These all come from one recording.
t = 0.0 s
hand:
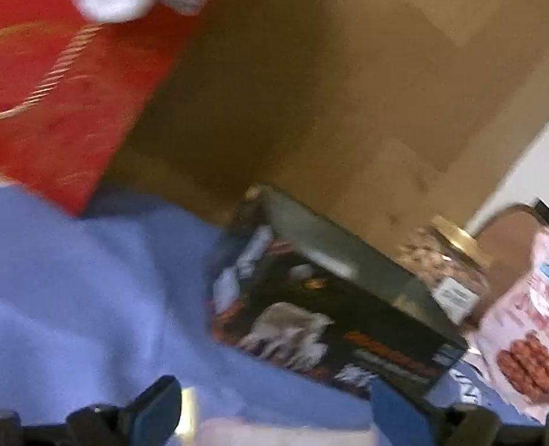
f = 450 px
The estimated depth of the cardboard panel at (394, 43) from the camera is 41.9 cm.
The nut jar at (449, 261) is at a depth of 46.3 cm.
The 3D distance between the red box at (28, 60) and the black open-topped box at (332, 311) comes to 26.4 cm.
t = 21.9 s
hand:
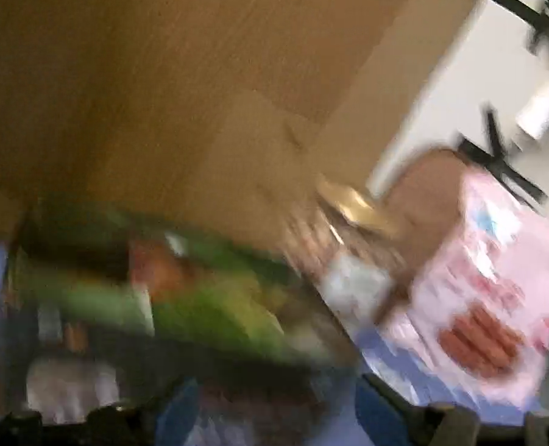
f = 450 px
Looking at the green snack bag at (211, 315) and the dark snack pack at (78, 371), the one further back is the green snack bag.
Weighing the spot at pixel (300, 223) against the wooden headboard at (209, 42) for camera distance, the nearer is the wooden headboard at (209, 42).
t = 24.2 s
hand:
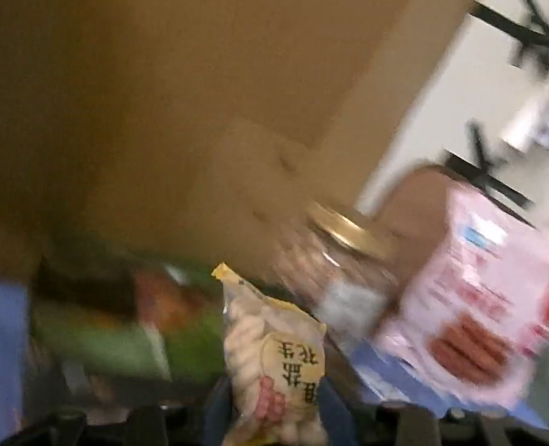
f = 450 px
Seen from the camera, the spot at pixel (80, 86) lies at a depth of 30.8 cm.
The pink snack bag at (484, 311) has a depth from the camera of 47.4 cm.
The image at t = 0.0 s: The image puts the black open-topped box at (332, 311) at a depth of 29.8 cm.
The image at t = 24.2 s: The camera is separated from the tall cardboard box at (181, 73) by 33.6 cm.
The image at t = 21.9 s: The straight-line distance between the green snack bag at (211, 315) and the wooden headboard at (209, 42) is 21.6 cm.
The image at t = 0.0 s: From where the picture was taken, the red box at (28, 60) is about 25.2 cm away.
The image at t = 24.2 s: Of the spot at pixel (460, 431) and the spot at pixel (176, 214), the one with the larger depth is the spot at pixel (176, 214).
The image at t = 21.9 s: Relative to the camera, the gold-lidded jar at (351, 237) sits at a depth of 37.2 cm.
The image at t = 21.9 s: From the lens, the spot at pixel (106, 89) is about 32.4 cm away.
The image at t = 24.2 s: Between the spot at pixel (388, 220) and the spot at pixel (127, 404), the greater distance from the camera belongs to the spot at pixel (388, 220).
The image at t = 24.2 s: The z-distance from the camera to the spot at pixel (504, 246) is 46.5 cm.
